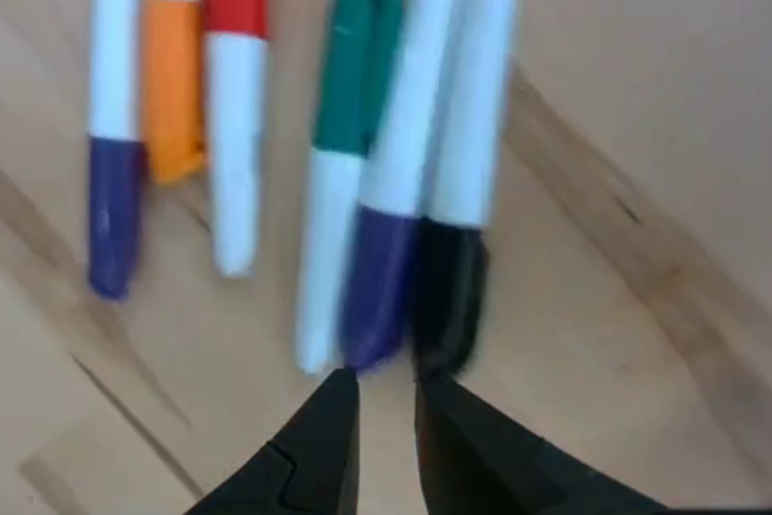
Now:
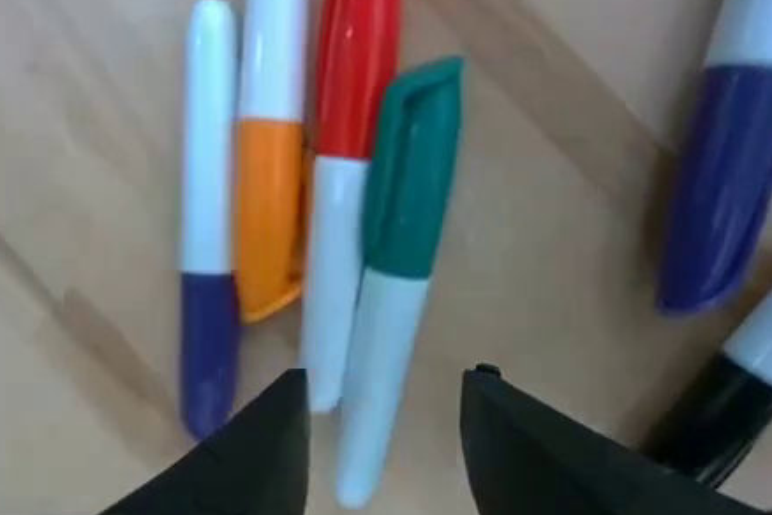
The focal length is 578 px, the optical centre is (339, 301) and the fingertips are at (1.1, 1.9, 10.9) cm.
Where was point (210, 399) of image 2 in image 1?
[114, 260]
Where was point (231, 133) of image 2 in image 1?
[138, 6]
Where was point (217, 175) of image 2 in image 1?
[124, 47]
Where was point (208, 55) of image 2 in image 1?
out of view
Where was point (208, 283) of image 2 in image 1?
[115, 148]
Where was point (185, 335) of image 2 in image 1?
[92, 198]
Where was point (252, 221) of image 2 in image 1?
[160, 93]
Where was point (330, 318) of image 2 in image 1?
[235, 187]
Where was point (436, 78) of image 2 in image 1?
out of view
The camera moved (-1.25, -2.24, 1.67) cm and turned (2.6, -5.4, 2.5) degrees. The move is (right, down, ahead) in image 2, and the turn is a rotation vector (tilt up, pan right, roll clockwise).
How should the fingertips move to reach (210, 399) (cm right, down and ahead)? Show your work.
In image 1: (114, 260)
Lens distortion: small
Corrected for the turn = (114, 260) rotated by (-2.6, 5.4, -2.5) degrees = (174, 296)
Parallax in y = 296 - 399 = -103 px
Pixels from centre = 296 - 301 = -5 px
Depth = (focal length * move down - pixels from centre * move ahead) / parallax = (578 * (-2.24) - (-5) * 1.67) / (-103) = (-1294.72 - (-8.35)) / (-103) = -1286.37 / (-103) = 12.5 cm
Right of the camera = (x - centre x) * depth / focal length = (210 - 339) * 12.5 / 578 = -2.8 cm
Down from the camera = (y - centre y) * depth / focal length = (399 - 301) * 12.5 / 578 = 2.1 cm
From the fingertips = (right, down, depth) - fingertips = (-2.8, 2.1, 12.5) - (1.1, 1.9, 10.9) = (-3.9, 0.2, 1.6) cm
Would closing now pinch that exact spot? maybe
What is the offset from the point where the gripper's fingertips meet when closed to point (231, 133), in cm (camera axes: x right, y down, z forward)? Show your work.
In image 1: (138, 6)
Lens distortion: small
Corrected for the turn = (138, 6) rotated by (-2.6, 5.4, -2.5) degrees = (189, 53)
Parallax in y = 53 - 133 = -80 px
Pixels from centre = 53 - 301 = -248 px
Depth = (focal length * move down - pixels from centre * move ahead) / parallax = (578 * (-2.24) - (-248) * 1.67) / (-80) = (-1294.72 - (-414.16)) / (-80) = -880.56 / (-80) = 11.0 cm
Right of the camera = (x - centre x) * depth / focal length = (231 - 339) * 11.0 / 578 = -2.1 cm
Down from the camera = (y - centre y) * depth / focal length = (133 - 301) * 11.0 / 578 = -3.2 cm
From the fingertips = (right, down, depth) - fingertips = (-2.1, -3.2, 11.0) - (1.1, 1.9, 10.9) = (-3.2, -5.1, 0.1) cm
Would closing now pinch that exact spot? no
